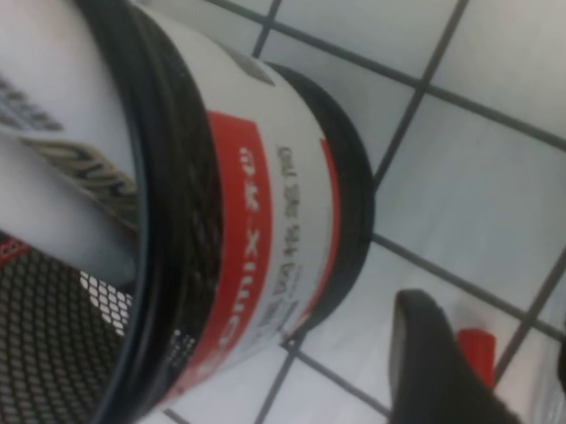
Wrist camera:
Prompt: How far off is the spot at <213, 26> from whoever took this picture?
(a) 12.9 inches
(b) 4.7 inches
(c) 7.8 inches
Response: c

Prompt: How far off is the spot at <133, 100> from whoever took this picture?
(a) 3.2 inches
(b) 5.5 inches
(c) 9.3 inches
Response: a

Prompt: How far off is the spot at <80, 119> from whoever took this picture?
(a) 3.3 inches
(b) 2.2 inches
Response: a

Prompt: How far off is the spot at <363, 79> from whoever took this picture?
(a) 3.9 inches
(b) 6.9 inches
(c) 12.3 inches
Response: b

